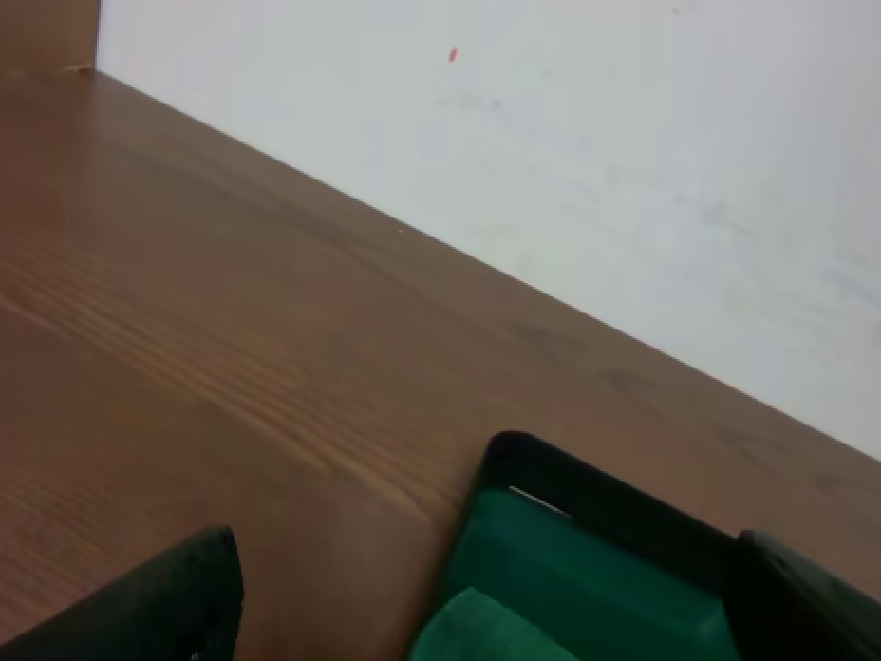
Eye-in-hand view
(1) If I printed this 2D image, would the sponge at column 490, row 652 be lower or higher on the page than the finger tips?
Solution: lower
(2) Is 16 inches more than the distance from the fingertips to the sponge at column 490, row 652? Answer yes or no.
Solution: yes
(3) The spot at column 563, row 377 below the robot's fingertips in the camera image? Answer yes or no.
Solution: no
